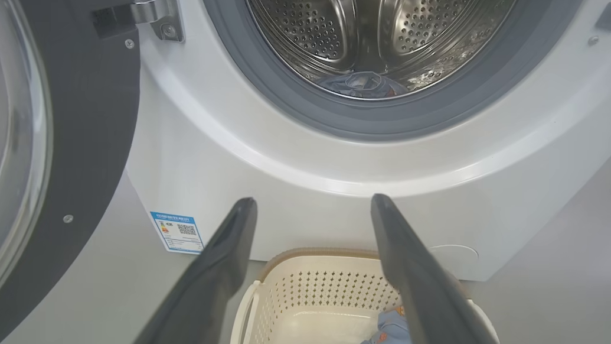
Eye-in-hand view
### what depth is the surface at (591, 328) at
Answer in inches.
17.7 inches.

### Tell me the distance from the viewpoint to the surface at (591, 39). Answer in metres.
0.225 metres.

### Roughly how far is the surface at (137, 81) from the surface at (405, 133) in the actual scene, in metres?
0.265 metres.

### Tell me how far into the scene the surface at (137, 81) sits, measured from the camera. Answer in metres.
0.236 metres.

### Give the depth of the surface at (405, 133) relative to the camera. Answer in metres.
0.318 metres.

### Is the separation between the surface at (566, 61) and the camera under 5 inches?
No.

